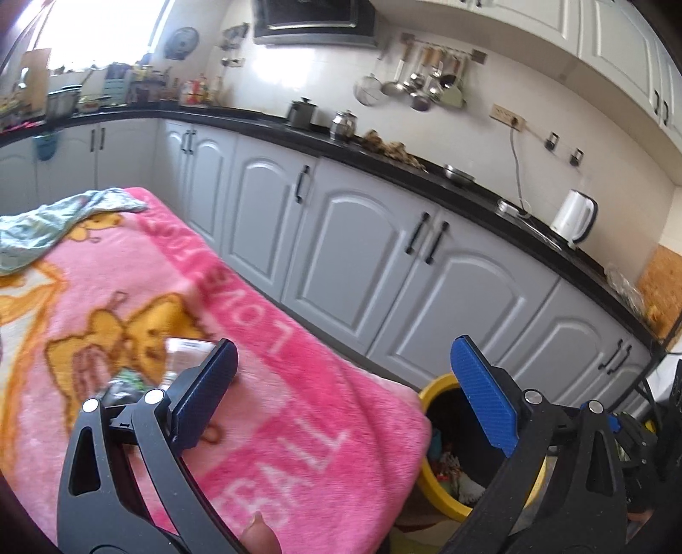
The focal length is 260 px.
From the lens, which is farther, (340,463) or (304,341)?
(304,341)

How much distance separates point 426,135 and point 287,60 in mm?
1015

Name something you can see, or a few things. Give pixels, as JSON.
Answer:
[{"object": "green-white cloth", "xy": [55, 221]}]

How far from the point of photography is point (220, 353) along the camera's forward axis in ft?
0.316

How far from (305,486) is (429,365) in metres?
0.745

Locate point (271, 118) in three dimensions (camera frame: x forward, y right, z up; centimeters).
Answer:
(131.3, -40.5, 89.5)

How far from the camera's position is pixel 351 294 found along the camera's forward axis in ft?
2.851

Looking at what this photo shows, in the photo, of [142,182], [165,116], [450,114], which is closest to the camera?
[450,114]

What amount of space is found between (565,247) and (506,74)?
2.699ft

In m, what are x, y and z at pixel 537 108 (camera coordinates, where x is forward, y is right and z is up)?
(0.757, 0.889, 0.733)

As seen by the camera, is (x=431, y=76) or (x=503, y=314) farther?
(x=431, y=76)

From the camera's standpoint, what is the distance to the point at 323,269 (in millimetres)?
891

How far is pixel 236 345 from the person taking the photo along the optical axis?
264 millimetres

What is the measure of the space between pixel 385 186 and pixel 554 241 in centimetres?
70.3

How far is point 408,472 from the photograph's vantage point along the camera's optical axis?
18.7 centimetres

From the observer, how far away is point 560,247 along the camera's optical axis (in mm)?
682

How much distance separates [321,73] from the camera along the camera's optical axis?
1.170 meters

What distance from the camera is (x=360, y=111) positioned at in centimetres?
116.2
